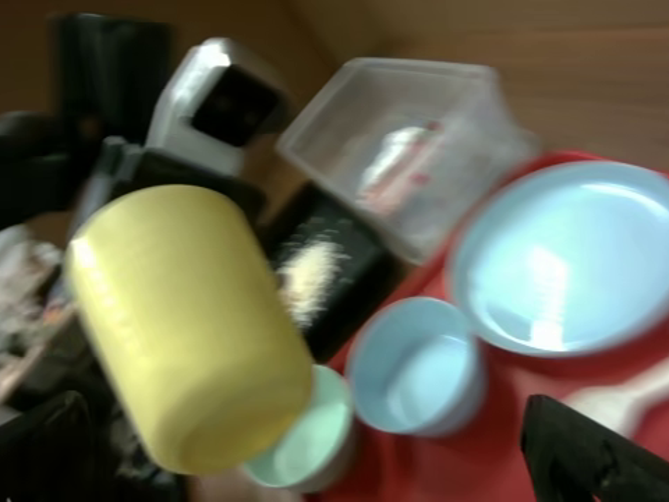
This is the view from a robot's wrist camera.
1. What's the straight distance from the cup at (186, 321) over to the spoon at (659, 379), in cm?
They're about 29.3 centimeters apart.
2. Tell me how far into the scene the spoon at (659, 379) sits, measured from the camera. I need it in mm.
Roughly 287 millimeters.
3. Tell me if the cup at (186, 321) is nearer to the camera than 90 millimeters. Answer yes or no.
no
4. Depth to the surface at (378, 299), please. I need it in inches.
I'd estimate 20.0 inches.
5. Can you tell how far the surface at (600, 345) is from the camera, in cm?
That's 32.1 centimeters.
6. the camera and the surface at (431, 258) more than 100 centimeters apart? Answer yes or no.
no
